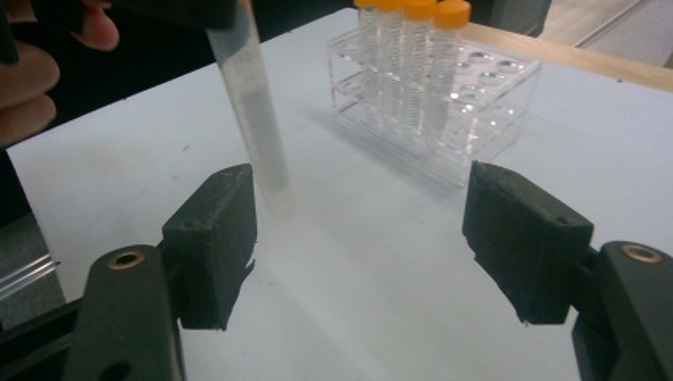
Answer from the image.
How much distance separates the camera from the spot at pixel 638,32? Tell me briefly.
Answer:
About 74.7 in.
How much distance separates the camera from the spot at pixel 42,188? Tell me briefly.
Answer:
About 12.2 in.
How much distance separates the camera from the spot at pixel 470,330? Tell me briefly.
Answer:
About 7.5 in.
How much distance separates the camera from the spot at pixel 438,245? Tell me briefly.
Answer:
About 9.2 in.
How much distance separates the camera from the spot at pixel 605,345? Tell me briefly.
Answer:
About 2.5 in.
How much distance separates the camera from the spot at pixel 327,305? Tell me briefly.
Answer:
About 8.2 in.
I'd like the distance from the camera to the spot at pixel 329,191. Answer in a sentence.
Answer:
It's roughly 10.9 in from the lens.
